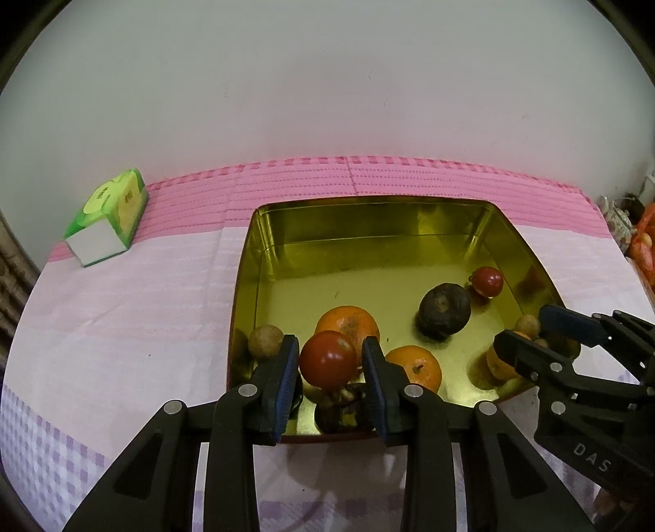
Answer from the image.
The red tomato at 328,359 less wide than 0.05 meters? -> Yes
